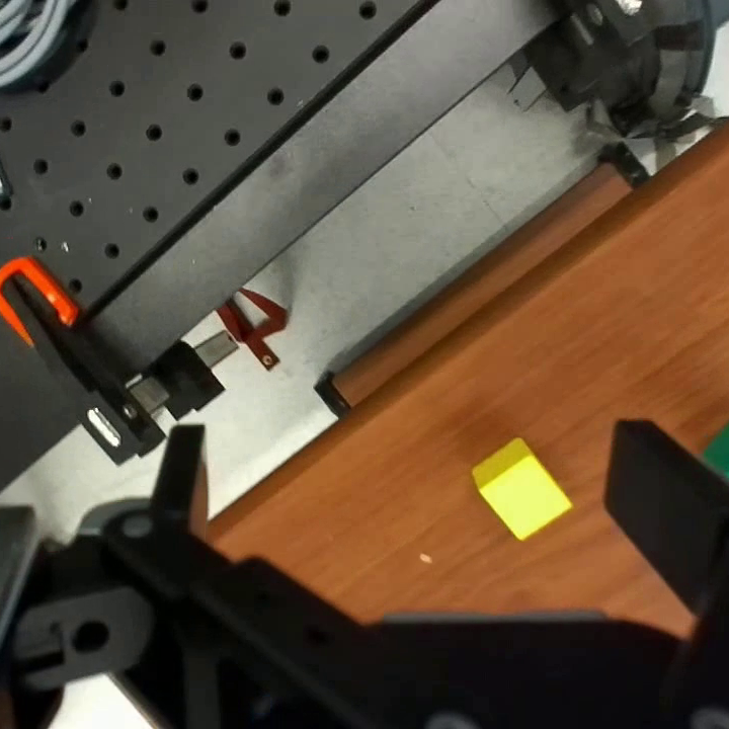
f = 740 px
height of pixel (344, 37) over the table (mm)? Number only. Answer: 22
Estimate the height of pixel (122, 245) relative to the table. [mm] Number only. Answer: 17
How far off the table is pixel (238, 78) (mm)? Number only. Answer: 19
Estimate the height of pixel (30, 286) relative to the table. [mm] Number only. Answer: 21
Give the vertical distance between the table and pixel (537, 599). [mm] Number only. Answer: 0
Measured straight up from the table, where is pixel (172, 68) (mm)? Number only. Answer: 16
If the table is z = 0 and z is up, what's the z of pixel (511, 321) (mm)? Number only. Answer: 0
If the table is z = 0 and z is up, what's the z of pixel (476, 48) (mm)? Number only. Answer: 19
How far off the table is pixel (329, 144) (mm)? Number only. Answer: 15
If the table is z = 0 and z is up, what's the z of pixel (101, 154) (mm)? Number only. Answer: 15
